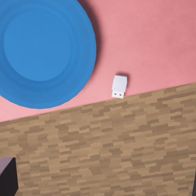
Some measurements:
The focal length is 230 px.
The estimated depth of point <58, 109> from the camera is 30 cm.
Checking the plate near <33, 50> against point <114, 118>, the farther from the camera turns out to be point <114, 118>.
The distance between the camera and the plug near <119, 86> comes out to 27 cm.
